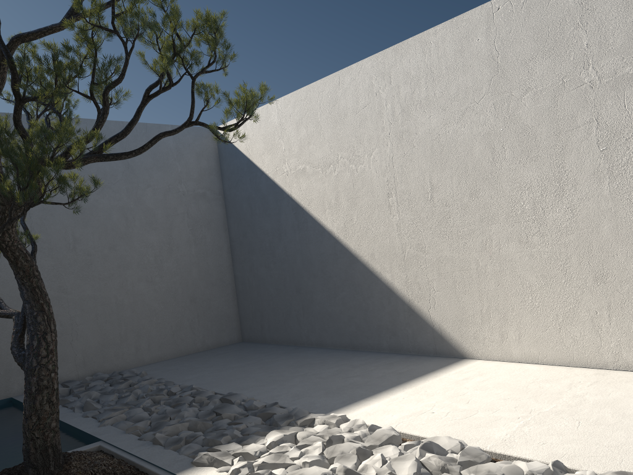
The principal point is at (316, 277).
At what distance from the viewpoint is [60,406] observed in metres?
4.64

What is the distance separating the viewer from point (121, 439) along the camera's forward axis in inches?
138

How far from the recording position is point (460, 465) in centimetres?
249

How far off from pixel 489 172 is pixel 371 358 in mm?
1964

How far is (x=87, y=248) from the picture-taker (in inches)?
229

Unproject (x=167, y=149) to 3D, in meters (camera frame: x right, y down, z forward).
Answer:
(-1.77, -1.51, 6.49)

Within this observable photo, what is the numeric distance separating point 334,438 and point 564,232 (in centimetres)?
226

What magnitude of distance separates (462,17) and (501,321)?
7.90 feet

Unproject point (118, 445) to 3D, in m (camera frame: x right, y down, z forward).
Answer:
(-1.23, 1.05, 3.39)

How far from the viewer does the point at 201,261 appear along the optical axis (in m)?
6.73

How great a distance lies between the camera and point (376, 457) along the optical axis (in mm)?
2574

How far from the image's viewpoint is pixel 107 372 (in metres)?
5.91

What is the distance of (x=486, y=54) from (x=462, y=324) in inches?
84.2

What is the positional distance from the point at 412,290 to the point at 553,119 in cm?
183

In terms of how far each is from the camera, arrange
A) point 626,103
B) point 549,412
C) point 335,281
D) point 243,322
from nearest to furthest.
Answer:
point 549,412 → point 626,103 → point 335,281 → point 243,322

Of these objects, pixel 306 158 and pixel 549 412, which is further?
pixel 306 158

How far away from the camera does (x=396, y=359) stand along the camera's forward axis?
16.1 ft

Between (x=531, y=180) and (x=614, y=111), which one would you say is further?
(x=531, y=180)

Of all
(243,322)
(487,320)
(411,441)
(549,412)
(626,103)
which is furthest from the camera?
(243,322)

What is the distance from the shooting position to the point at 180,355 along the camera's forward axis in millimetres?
6493

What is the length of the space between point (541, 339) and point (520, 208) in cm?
100

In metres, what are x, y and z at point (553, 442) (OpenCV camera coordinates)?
(1.15, 0.80, 2.64)

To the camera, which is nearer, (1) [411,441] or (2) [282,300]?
(1) [411,441]
